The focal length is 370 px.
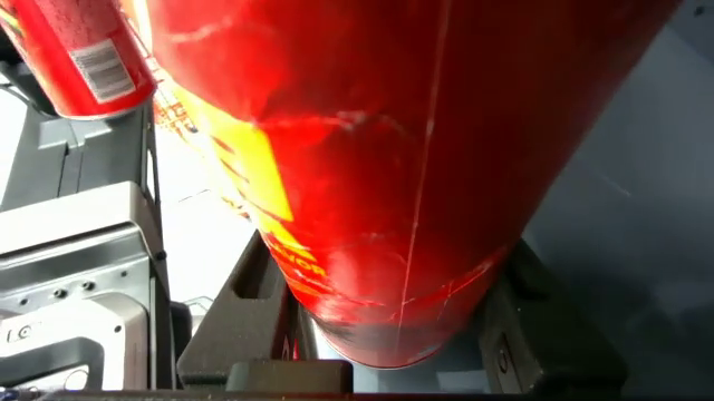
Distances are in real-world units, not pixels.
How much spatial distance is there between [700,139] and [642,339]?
13.8 cm

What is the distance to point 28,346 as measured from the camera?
0.999 ft

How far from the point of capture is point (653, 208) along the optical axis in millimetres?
200

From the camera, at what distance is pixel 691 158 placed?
0.214 meters

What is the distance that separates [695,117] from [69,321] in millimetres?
500

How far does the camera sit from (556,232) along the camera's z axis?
0.652 ft

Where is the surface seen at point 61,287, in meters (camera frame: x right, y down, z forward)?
(-0.277, 0.086, 0.344)

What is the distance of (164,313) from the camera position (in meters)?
0.345

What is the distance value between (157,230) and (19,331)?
0.450 feet

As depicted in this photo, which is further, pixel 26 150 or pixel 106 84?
pixel 26 150

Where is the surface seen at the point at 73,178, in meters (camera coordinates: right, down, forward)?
(-0.294, -0.020, 0.379)

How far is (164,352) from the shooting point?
325mm

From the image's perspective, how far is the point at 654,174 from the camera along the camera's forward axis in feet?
0.693

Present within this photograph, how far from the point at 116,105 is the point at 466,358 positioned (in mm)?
263

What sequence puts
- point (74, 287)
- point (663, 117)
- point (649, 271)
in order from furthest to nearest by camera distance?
point (74, 287)
point (663, 117)
point (649, 271)

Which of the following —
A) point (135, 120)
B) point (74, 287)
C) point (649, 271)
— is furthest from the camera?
point (135, 120)

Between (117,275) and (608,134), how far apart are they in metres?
0.425

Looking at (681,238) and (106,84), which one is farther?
(106,84)

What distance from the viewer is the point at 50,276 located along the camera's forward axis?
345mm

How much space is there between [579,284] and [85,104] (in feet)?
1.024

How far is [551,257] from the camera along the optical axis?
192mm

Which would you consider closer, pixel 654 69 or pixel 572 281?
pixel 572 281

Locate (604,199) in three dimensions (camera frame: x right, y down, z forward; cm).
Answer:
(14.2, 0.1, 20.6)
